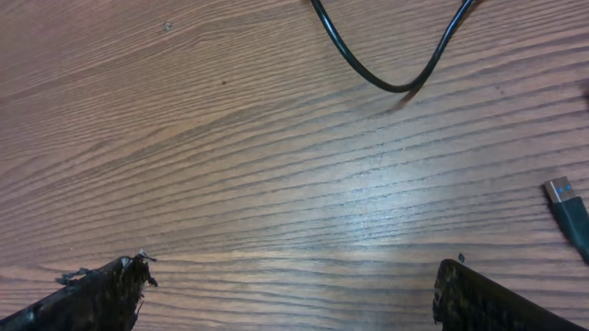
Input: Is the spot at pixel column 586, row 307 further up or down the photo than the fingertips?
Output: down
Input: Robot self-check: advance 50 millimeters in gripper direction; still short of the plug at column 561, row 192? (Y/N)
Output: Y
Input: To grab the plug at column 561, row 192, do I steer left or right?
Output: right
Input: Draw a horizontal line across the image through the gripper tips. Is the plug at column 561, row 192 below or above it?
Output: above
